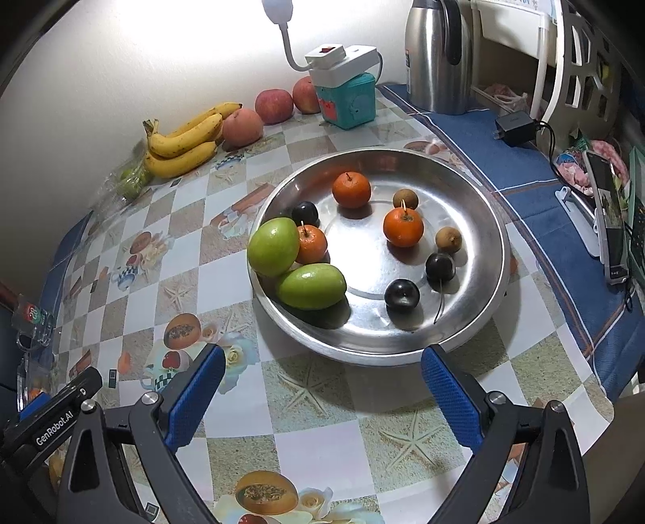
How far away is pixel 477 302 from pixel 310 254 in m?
0.14

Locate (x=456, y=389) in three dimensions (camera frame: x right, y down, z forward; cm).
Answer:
(4.9, 4.0, 7.3)

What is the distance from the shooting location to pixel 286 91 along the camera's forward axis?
37.3 centimetres

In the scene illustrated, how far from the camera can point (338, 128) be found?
1.148 ft

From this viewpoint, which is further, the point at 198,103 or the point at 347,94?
the point at 198,103

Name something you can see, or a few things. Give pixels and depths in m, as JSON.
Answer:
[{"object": "round stainless-steel fruit tray", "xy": [494, 242], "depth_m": 0.179}]

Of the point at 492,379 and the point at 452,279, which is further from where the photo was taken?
the point at 452,279

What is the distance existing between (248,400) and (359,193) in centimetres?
21.5

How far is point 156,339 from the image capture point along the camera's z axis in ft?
0.74

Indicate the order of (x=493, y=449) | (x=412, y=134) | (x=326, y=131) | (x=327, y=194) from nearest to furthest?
(x=493, y=449), (x=327, y=194), (x=412, y=134), (x=326, y=131)

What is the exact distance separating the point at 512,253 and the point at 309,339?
213 millimetres

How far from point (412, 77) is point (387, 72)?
143 mm

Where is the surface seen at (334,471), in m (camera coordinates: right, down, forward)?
(0.010, 0.143, 0.141)

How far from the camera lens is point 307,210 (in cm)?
24.4

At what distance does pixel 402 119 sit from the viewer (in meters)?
0.34

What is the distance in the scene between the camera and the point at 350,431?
0.512ft

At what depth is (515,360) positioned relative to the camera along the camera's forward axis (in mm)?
150

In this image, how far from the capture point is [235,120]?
0.34m
